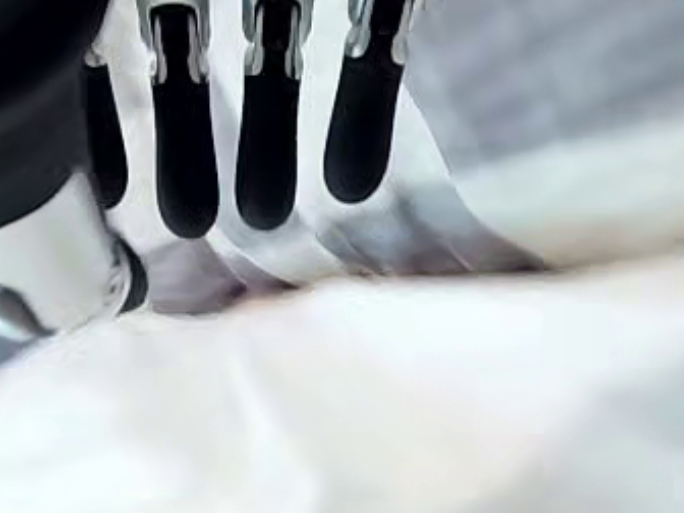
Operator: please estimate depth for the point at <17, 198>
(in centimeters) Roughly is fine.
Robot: Its depth is about 8 centimeters.
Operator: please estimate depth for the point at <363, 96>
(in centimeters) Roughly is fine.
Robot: Its depth is about 15 centimeters.
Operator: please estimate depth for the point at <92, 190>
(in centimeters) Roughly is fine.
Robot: Its depth is about 10 centimeters.
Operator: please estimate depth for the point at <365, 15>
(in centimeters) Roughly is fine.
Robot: Its depth is about 14 centimeters.
